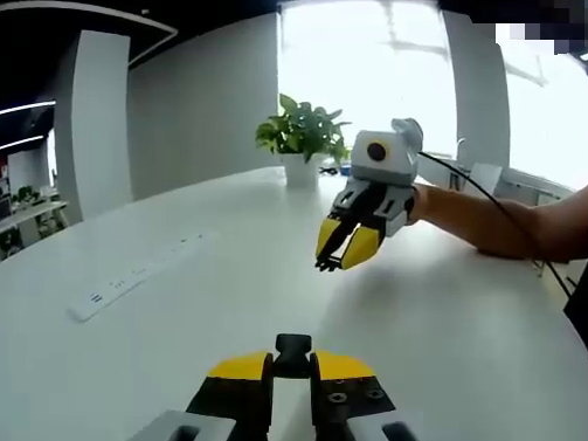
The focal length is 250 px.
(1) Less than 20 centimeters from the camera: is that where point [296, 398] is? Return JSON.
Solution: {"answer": true}
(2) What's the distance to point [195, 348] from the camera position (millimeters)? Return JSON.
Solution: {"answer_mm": 186}
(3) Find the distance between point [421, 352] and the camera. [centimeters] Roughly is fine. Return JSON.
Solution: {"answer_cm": 17}
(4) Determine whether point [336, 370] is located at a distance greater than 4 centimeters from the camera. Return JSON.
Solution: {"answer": true}
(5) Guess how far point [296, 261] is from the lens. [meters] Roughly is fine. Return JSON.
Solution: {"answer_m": 0.35}
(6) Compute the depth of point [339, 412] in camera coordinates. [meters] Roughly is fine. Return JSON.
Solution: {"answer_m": 0.06}
